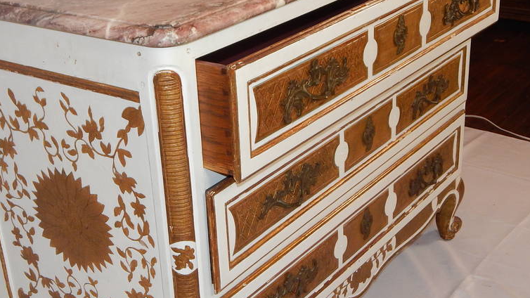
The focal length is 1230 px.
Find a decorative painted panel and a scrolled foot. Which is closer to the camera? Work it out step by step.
Decorative painted panel: at (72, 211), depth ≈ 248.6 cm
Scrolled foot: at (448, 214), depth ≈ 344.8 cm
Compare the depths: 248.6 < 344.8
Answer: decorative painted panel
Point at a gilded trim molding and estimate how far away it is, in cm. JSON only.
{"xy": [180, 230], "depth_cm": 231.8}
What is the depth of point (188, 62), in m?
2.182
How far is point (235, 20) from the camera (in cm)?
222.0
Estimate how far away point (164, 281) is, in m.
2.394
